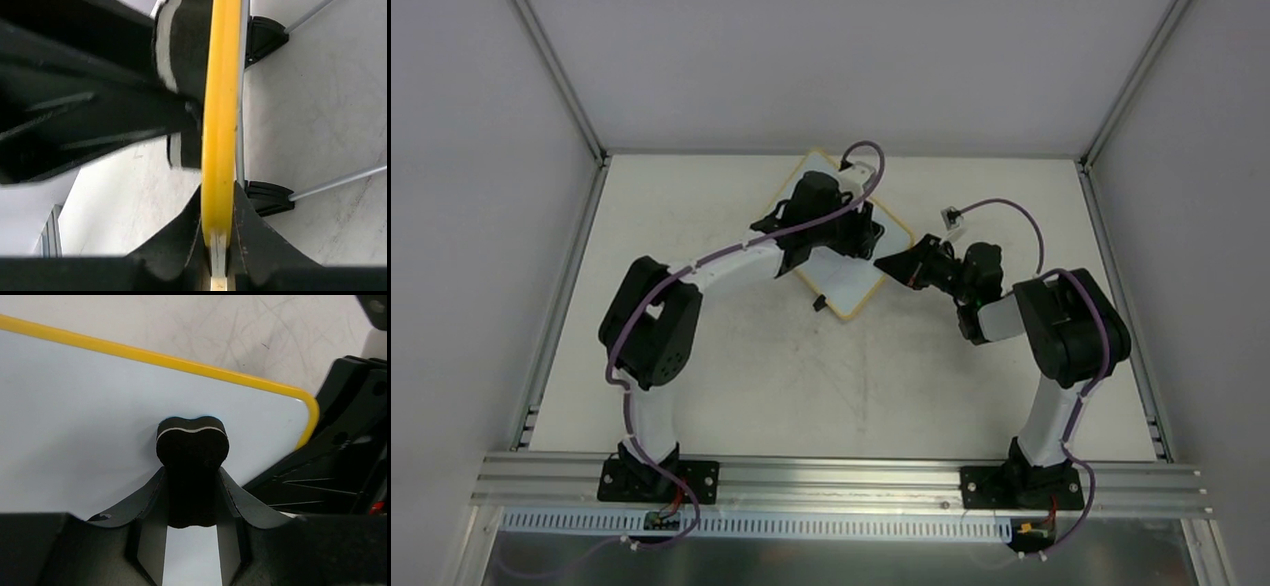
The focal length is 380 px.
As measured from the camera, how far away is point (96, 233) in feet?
1.867

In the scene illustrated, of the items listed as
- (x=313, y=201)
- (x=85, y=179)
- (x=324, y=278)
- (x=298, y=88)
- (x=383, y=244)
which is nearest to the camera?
(x=324, y=278)

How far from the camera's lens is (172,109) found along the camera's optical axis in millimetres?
148

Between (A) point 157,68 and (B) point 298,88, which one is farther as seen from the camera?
(B) point 298,88

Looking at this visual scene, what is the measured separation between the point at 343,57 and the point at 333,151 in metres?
0.072

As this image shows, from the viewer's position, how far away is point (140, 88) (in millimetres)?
142

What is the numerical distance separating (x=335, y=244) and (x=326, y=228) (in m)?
0.012

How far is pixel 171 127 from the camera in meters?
0.157

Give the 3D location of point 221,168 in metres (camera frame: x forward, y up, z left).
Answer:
(0.084, -0.005, -0.006)

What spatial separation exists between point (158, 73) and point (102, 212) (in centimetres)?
46.9

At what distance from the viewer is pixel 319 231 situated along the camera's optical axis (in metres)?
0.230

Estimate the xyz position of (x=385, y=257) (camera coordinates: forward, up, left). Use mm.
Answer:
(189, -59, -101)

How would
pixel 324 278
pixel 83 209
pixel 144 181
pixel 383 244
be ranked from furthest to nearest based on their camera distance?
pixel 83 209
pixel 144 181
pixel 383 244
pixel 324 278

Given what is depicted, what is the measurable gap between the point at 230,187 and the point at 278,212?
0.618 feet

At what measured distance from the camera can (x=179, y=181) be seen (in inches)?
15.88

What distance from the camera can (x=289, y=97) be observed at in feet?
0.975

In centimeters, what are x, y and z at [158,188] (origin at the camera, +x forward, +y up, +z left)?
(44.1, -5.0, 4.0)

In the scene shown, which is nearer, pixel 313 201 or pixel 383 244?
pixel 383 244

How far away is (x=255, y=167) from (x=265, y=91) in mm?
69

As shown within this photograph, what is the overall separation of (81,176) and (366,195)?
63.7 cm

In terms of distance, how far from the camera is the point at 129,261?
0.114ft

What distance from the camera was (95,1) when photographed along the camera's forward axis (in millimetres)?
149

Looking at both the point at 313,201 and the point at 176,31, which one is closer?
the point at 176,31
